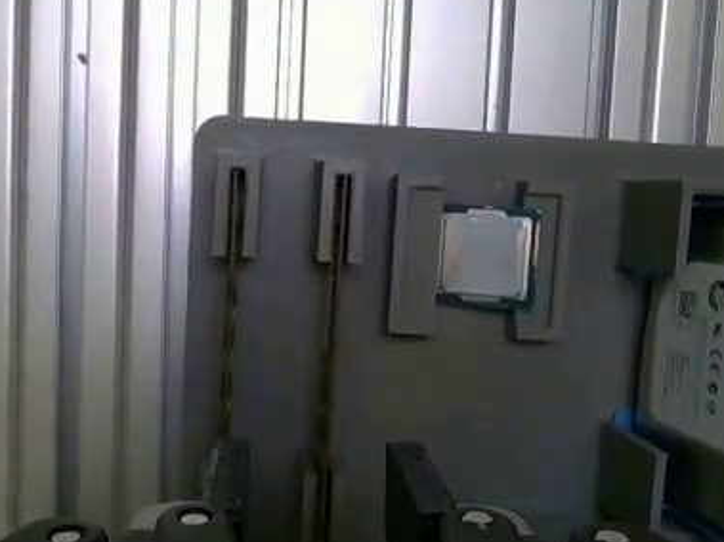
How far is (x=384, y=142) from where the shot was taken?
0.277m

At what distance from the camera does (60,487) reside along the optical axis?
0.280 meters

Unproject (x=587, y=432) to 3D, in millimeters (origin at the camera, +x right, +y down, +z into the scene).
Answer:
(85, 61, 301)

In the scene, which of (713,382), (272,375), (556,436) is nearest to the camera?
(713,382)

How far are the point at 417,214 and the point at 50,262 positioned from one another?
137 millimetres

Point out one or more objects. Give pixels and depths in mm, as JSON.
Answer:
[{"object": "grey holder", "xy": [474, 403], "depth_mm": 293}, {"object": "ram", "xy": [325, 346], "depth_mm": 280}]

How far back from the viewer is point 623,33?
296mm

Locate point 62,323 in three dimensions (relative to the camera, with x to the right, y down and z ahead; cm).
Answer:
(-11.3, 2.0, 27.4)

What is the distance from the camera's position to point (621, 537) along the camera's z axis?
116 millimetres

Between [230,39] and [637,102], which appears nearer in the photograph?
[230,39]

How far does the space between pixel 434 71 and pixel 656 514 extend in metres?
0.173

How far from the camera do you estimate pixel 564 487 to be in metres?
0.301

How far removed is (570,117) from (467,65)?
4.4 cm

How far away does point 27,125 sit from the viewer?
0.265m

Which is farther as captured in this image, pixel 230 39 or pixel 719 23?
pixel 719 23

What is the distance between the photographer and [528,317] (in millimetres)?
284

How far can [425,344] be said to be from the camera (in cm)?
28.7

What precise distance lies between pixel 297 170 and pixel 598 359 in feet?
0.442
